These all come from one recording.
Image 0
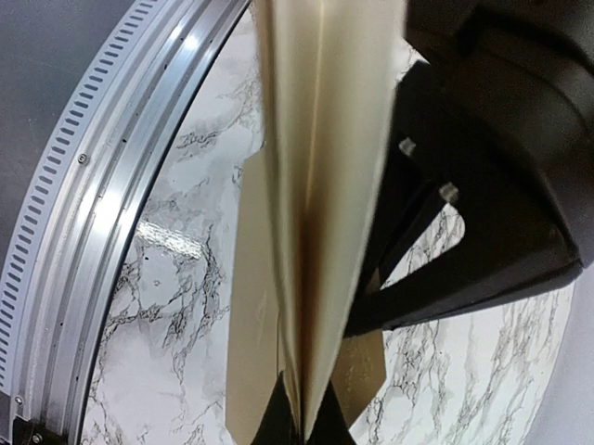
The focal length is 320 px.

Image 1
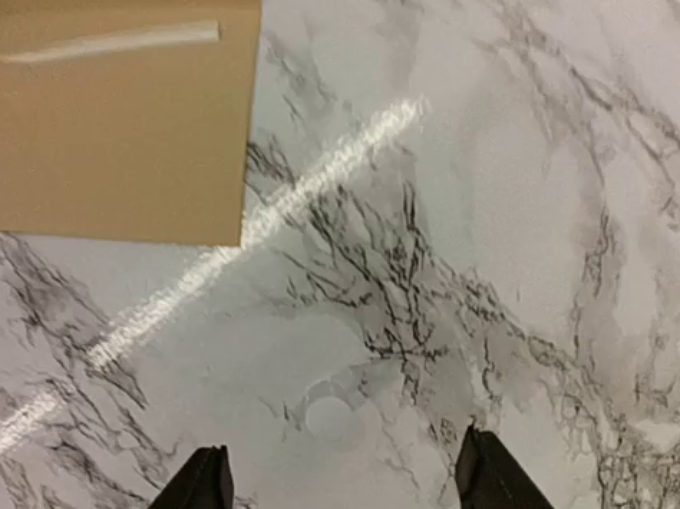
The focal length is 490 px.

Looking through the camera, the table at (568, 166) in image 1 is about twenty-two centimetres away.
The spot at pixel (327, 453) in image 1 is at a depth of twenty-two centimetres.
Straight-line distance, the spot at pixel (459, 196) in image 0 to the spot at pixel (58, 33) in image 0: forty-three centimetres.
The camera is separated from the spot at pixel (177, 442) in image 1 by twenty-one centimetres.
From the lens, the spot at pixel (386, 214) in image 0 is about ten centimetres away.
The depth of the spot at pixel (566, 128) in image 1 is twenty-two centimetres.
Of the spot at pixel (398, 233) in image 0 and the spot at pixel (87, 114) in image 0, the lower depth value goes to the spot at pixel (398, 233) in image 0.
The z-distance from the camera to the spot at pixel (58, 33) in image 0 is twenty-six centimetres.
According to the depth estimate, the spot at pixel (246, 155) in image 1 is twenty-one centimetres from the camera.
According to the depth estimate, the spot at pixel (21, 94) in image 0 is twenty-five centimetres from the camera.
